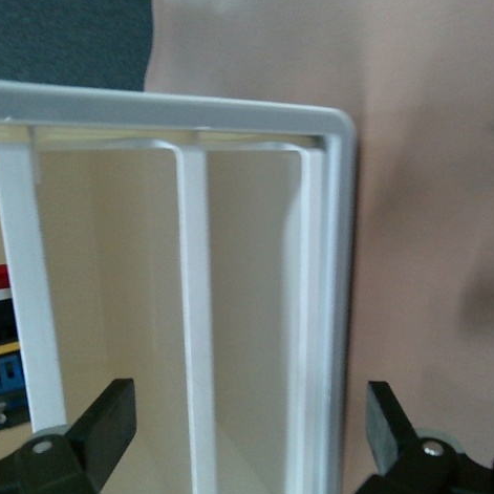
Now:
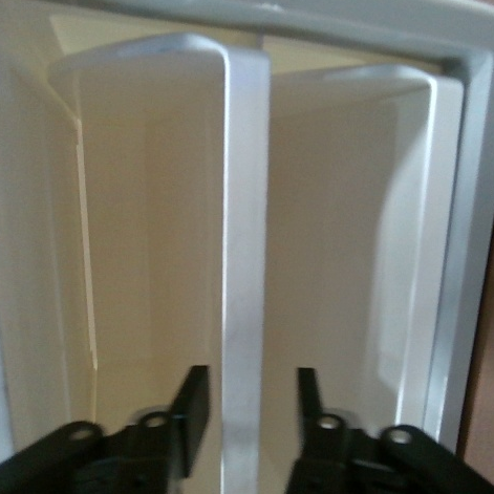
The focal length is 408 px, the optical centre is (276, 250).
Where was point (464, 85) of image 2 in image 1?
[324, 152]
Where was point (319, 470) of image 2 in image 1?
on the gripper
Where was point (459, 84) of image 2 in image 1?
[321, 152]
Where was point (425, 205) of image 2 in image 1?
[307, 226]
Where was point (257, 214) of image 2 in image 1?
[201, 243]
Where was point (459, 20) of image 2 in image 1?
[314, 119]
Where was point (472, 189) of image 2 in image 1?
[334, 214]
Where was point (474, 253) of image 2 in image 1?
[339, 254]
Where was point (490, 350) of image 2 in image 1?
[355, 314]
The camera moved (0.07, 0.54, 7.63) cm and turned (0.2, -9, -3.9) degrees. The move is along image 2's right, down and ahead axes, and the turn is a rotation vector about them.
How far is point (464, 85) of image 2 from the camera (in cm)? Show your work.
Match in image 1: (324, 152)
Lens distortion: small
Corrected for the turn = (324, 152) rotated by (-0.2, 9, 3.9) degrees = (397, 156)
Shift in y = 156 - 85 = 71 px
Pixels from centre = 156 - 250 = -94 px
Depth = (focal length * move down - pixels from centre * move ahead) / shift = (408 * 0.54 - (-94) * 7.63) / 71 = (220.32 - (-717.22)) / 71 = 937.54 / 71 = 13.2 cm
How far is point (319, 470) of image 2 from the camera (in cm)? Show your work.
Match in image 1: it moves with the camera, so can't triangulate
Depth by eye: about 9.0 cm
